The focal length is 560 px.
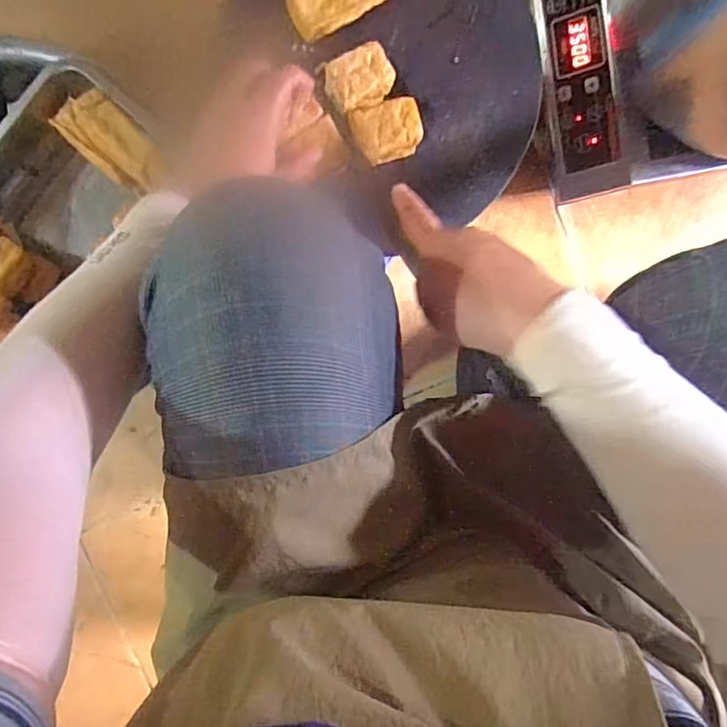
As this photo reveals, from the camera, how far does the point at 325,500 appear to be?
1.051ft

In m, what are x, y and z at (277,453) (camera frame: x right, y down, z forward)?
(-0.047, 0.049, 0.298)

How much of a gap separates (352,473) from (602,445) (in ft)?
0.48

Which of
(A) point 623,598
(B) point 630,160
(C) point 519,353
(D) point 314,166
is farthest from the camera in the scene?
(B) point 630,160

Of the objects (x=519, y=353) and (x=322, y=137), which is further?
(x=322, y=137)

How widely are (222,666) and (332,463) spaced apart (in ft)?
0.42

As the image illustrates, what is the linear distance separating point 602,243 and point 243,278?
26.86 inches

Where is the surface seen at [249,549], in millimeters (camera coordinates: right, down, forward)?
(-66, 108, 314)

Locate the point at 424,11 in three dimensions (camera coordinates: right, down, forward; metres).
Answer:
(0.051, -0.300, 0.515)

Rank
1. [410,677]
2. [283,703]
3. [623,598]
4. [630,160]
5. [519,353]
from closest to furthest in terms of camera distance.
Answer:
[283,703]
[410,677]
[519,353]
[623,598]
[630,160]

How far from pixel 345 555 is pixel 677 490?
0.19 meters

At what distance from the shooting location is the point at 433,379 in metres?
0.82

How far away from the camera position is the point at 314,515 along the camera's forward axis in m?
0.32

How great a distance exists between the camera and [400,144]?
0.49m

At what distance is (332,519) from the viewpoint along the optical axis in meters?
0.33

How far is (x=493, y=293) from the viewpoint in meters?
0.35

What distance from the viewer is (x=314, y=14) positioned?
1.587ft

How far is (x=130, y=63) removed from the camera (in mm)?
801

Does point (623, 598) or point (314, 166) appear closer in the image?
point (623, 598)

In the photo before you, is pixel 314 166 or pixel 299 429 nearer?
pixel 299 429

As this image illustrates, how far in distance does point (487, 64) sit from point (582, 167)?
0.905ft

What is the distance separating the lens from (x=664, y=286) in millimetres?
420

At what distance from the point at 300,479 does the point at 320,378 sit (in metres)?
0.06
